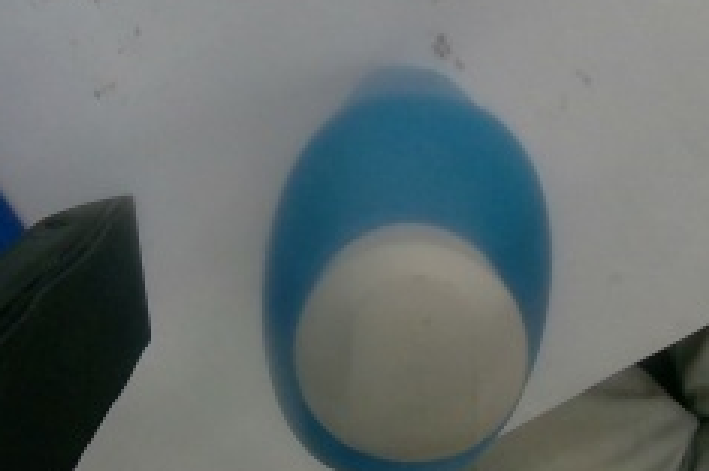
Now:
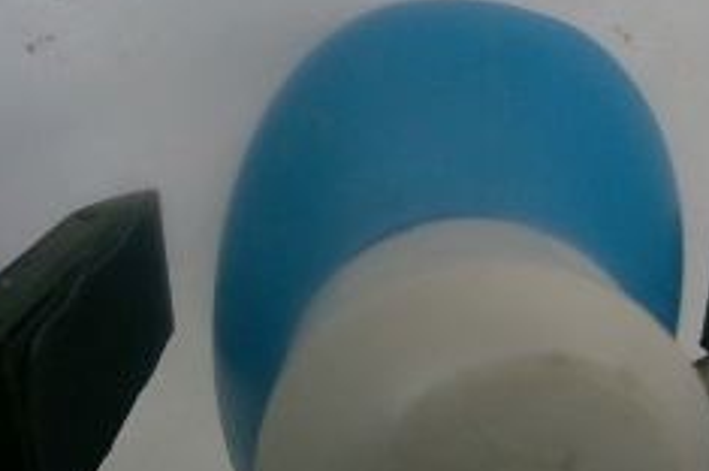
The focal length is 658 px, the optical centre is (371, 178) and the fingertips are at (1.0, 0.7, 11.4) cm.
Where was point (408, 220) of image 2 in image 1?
[384, 224]
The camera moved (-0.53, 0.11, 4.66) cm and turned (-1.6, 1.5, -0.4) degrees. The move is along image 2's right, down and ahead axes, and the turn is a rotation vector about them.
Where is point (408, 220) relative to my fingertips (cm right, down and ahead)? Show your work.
Same point in image 1: (384, 224)
Lens distortion: small
Corrected for the turn = (384, 224) rotated by (1.6, -1.5, 0.4) degrees = (367, 206)
Parallax in x = 367 − 408 = -41 px
Pixels from centre = 367 − 371 = -4 px
Depth = (focal length × move right − pixels from centre × move ahead) ÷ parallax = (658 × (-0.53) − (-4) × 4.66) ÷ (-41) = (-348.74 − (-18.64)) ÷ (-41) = -330.1 ÷ (-41) = 8.1 cm
Right of the camera = (x − centre x) × depth ÷ focal length = (408 − 371) × 8.1 ÷ 658 = 0.5 cm
Down from the camera = (y − centre y) × depth ÷ focal length = (220 − 178) × 8.1 ÷ 658 = 0.5 cm
From the fingertips = (right, down, depth) − fingertips = (0.5, 0.5, 8.1) − (1.0, 0.7, 11.4) = (-0.5, -0.2, -3.3) cm
Would the fingertips close on that exact spot? maybe
